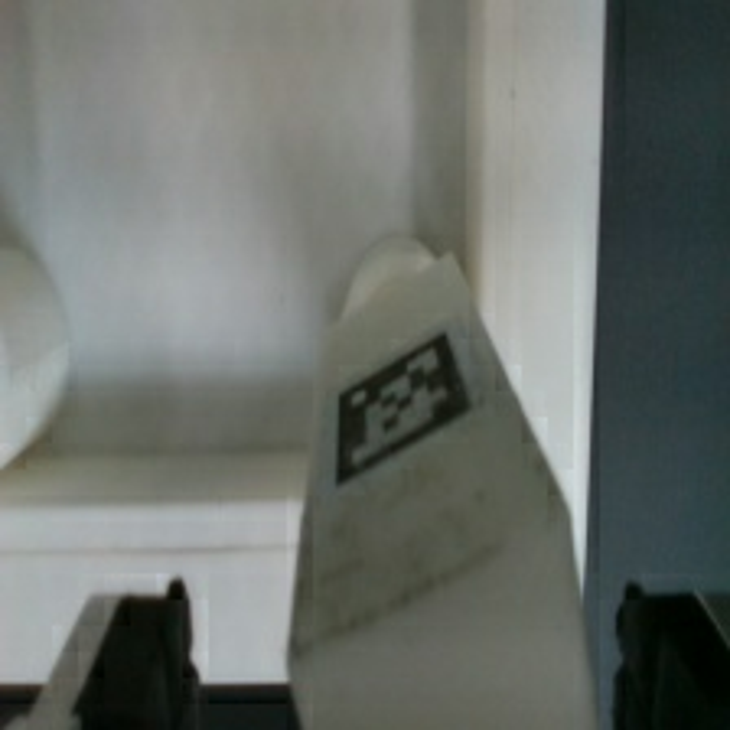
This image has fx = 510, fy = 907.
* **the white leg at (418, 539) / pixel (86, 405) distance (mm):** 129
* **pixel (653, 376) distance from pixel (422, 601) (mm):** 126
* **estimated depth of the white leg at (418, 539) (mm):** 61
